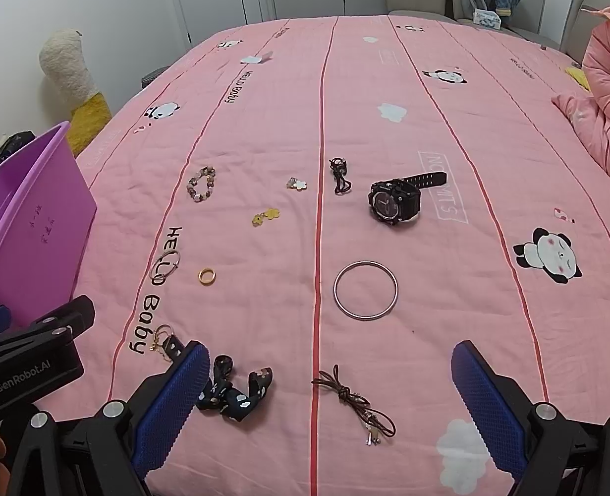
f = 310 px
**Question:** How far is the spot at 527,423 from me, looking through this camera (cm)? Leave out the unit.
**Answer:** 6

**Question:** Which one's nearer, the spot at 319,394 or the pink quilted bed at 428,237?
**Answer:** spot at 319,394

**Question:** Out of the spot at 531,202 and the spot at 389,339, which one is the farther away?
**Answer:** spot at 531,202

